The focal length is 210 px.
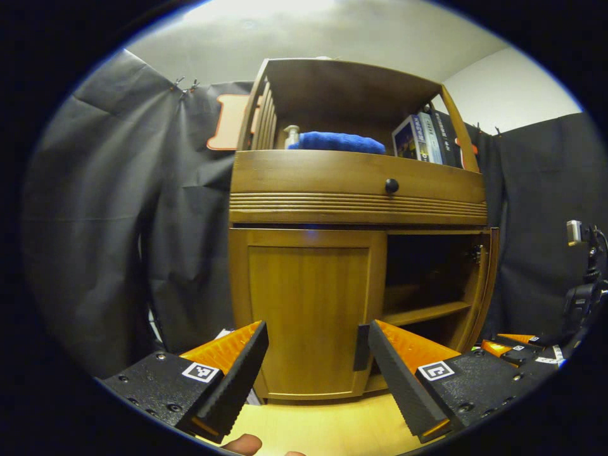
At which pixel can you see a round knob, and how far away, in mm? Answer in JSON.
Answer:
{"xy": [391, 185], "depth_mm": 305}

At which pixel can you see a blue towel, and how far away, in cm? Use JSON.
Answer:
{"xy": [336, 141], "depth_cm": 35.2}

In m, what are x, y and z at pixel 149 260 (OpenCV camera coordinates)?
(-0.517, 0.119, 0.523)

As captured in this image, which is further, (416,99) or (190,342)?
(190,342)

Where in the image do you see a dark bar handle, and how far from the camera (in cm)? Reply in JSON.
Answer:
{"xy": [361, 347], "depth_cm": 31.9}

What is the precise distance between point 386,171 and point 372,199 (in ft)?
0.21

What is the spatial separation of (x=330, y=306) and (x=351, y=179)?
25.0 centimetres

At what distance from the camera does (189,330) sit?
0.58 m

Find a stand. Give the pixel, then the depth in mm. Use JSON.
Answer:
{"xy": [310, 313], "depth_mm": 331}

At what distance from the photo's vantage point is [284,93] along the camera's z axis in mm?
558

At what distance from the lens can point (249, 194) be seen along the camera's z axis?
320mm

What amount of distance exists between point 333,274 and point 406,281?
0.44m

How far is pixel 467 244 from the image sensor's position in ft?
1.22

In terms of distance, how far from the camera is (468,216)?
0.31 meters

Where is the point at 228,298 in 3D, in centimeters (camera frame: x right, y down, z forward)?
(-27.5, 28.6, 65.7)

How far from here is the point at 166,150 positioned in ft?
1.90

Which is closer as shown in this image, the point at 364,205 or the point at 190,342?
the point at 364,205

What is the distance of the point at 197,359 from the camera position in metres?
0.08

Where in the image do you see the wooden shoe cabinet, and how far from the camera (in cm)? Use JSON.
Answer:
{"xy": [356, 190], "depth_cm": 31.7}

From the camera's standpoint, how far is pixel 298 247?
32.7cm

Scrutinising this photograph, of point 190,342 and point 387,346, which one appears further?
point 190,342

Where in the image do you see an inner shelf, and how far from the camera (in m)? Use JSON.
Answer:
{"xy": [420, 313], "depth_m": 0.358}

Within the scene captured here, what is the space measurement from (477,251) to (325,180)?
1.263 feet
